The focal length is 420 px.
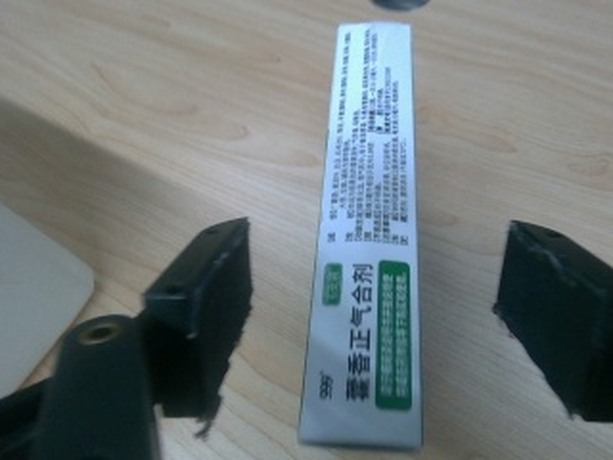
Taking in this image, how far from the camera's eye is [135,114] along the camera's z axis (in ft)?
0.906

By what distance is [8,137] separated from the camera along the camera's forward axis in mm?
281

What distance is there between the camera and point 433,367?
0.181 metres

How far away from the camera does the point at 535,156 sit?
224mm

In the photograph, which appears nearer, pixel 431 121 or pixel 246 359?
pixel 246 359

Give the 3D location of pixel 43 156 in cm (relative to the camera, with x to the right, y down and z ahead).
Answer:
(-16.3, -4.6, 26.9)

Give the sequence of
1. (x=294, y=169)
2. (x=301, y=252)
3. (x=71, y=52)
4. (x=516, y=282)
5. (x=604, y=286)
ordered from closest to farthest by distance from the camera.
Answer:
1. (x=604, y=286)
2. (x=516, y=282)
3. (x=301, y=252)
4. (x=294, y=169)
5. (x=71, y=52)

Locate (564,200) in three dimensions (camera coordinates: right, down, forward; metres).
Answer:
(0.136, -0.016, 0.209)

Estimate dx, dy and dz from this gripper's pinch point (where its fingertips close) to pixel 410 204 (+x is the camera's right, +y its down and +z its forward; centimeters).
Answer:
(1.3, -1.4, 0.4)

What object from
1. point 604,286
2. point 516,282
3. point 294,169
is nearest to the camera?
point 604,286

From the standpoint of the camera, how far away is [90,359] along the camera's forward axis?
2.44 inches

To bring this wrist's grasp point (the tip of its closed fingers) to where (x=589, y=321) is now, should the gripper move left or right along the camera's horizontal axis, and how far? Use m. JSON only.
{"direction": "right", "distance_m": 0.032}

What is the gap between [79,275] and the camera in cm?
20.0

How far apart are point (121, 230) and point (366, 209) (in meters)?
0.168

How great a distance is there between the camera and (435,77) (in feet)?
0.851

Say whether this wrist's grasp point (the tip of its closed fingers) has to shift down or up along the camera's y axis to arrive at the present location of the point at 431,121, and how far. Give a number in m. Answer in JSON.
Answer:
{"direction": "up", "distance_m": 0.071}

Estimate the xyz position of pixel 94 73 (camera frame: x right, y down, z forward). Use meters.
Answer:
(-0.147, -0.109, 0.300)

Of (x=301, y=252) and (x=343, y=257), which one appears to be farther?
(x=301, y=252)

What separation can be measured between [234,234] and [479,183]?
17.1 cm

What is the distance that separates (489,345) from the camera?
18.2 centimetres

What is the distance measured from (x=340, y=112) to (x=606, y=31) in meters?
0.245

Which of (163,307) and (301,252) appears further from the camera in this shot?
(301,252)

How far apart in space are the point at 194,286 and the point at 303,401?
0.042 m

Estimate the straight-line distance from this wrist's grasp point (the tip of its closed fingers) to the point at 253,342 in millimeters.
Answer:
105

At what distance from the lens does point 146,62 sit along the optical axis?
0.299 metres

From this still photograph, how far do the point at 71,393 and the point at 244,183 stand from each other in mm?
190

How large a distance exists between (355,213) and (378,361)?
40 mm
